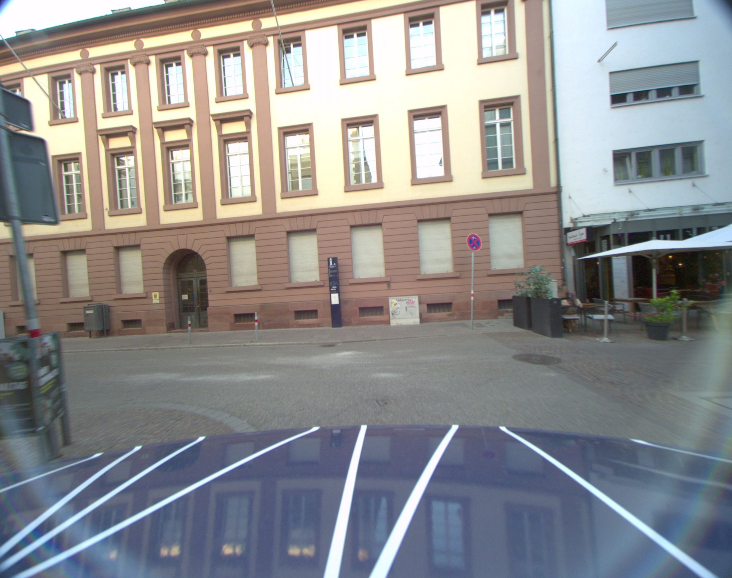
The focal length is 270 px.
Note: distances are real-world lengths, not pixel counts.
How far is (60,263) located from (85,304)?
228cm

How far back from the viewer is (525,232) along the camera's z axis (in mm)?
10277

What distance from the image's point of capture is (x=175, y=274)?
41.0ft

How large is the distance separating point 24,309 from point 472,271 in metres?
20.3

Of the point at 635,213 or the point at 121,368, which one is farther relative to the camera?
the point at 635,213

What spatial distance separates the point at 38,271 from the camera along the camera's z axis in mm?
12419

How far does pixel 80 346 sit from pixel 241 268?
280 inches

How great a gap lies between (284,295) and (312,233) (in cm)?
284

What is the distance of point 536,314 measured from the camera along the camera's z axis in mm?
7428

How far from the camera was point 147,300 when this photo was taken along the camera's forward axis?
11939mm

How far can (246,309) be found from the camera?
11.4 meters

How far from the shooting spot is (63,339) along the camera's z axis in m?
12.3

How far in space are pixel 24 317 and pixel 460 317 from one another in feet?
65.0

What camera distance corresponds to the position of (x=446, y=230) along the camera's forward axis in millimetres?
10749

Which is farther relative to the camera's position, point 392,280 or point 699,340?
point 392,280

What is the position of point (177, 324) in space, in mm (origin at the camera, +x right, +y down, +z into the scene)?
(-8699, 1646, 12403)

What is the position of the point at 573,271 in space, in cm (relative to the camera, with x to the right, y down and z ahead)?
(773, -65, 1008)

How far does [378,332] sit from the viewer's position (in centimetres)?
987

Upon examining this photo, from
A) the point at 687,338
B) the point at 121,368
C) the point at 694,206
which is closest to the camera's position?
the point at 687,338

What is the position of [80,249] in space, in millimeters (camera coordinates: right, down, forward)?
(-12971, -1785, 12206)

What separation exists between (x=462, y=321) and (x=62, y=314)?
1787 cm

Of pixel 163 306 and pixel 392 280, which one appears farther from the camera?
pixel 163 306

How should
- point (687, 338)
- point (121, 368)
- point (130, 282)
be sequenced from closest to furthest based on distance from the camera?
point (687, 338), point (121, 368), point (130, 282)
